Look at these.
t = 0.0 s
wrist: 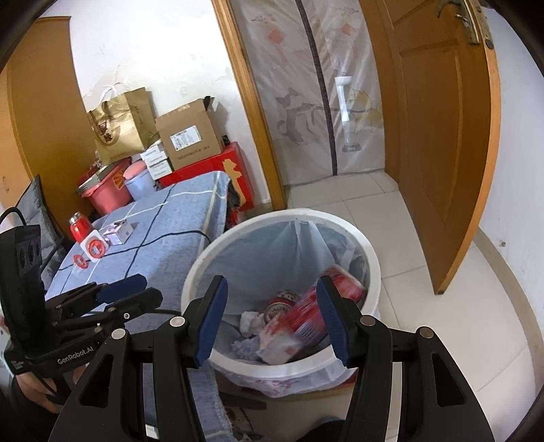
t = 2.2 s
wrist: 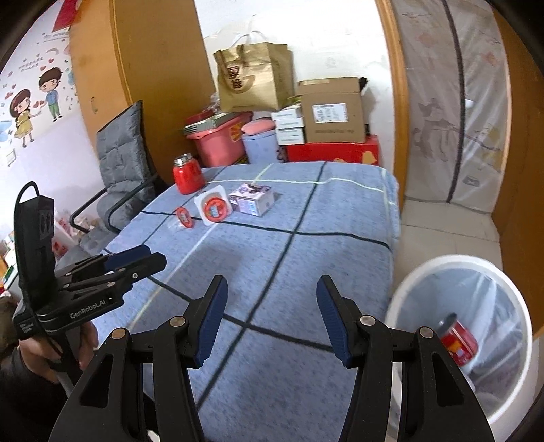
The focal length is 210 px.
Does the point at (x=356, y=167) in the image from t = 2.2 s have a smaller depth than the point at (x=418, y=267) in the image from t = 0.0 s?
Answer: Yes.
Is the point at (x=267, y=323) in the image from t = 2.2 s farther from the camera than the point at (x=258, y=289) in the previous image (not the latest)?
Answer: No.
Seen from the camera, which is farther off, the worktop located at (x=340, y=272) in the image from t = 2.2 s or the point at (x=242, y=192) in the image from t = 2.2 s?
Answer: The point at (x=242, y=192) in the image from t = 2.2 s.
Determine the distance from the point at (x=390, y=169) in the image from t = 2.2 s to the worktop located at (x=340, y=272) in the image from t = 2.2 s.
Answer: ~86.2 cm.
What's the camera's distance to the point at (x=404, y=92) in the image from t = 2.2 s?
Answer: ~59.8 cm.
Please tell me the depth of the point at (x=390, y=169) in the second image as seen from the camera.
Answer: ~85.9 cm.
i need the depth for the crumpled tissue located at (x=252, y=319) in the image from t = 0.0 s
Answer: ~30.2 cm.
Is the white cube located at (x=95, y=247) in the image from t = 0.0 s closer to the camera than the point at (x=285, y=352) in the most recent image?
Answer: No.
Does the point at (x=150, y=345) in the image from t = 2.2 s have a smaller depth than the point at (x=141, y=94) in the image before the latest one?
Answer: Yes.
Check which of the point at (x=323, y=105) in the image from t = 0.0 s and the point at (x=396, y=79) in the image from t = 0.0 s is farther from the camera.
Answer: The point at (x=323, y=105) in the image from t = 0.0 s.
